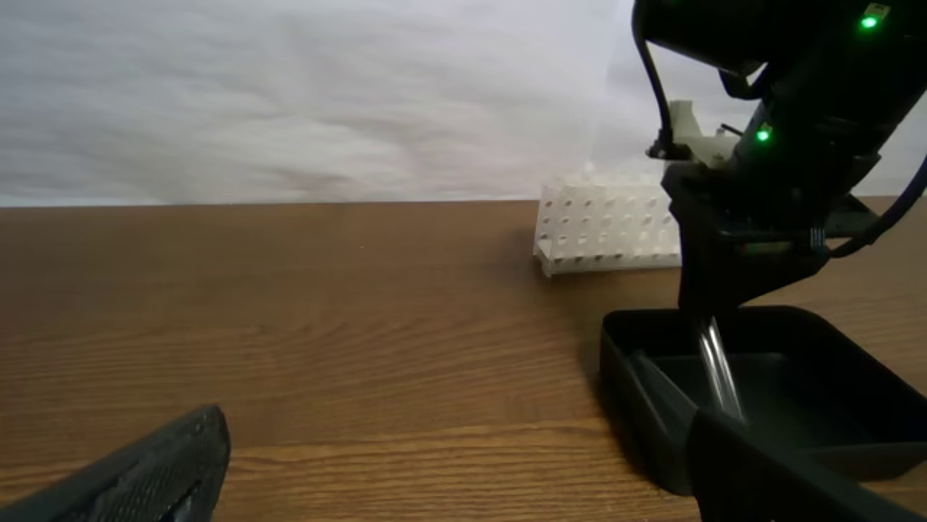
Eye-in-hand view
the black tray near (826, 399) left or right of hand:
right
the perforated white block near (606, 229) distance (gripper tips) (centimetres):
41.6
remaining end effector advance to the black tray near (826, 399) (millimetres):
202
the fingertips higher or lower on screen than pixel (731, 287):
lower
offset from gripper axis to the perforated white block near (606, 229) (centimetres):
14.4 right, 10.7 down
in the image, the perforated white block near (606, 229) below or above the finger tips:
above
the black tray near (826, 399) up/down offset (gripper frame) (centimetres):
17.1 down
